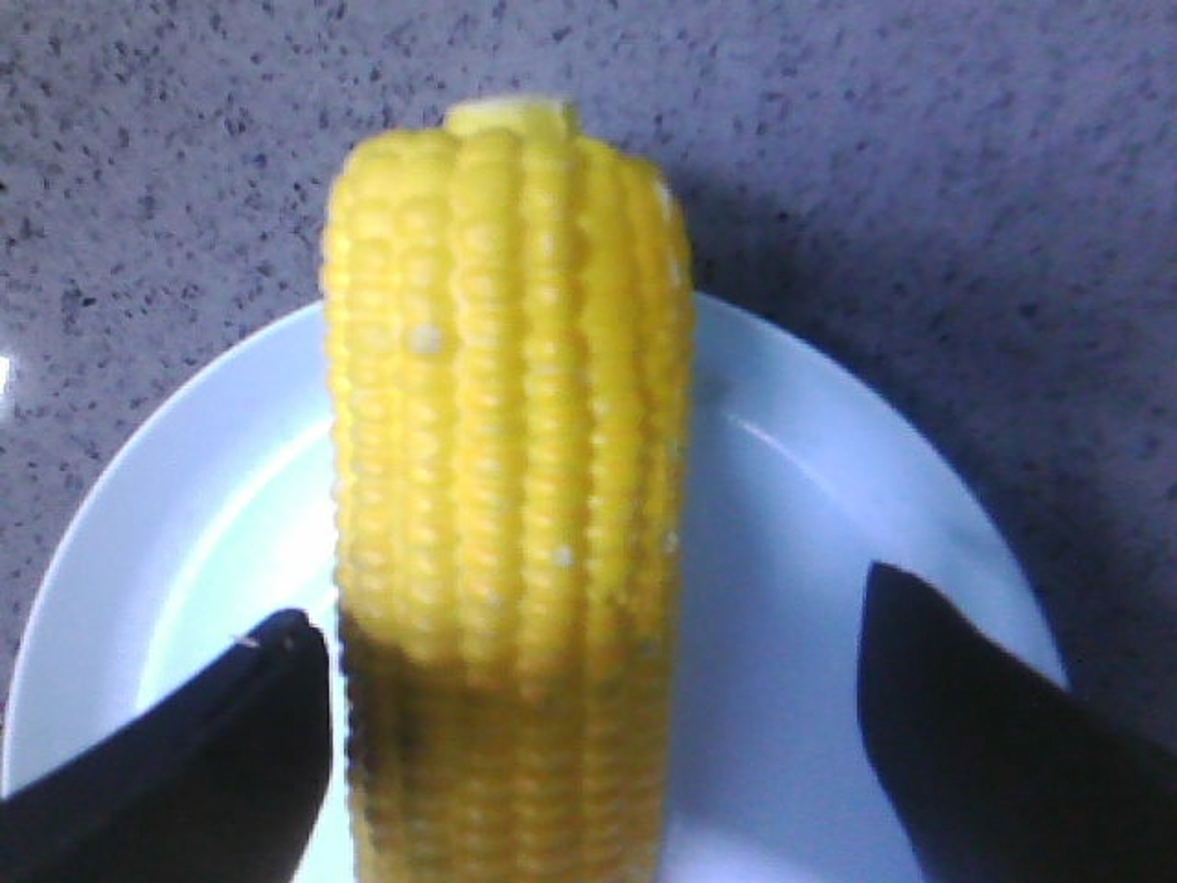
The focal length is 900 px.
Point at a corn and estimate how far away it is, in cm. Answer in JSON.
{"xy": [508, 262], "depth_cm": 10.6}
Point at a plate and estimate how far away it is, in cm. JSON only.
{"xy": [203, 532], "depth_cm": 17.3}
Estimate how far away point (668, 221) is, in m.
0.116
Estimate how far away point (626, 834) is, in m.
0.122
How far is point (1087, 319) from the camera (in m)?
0.157
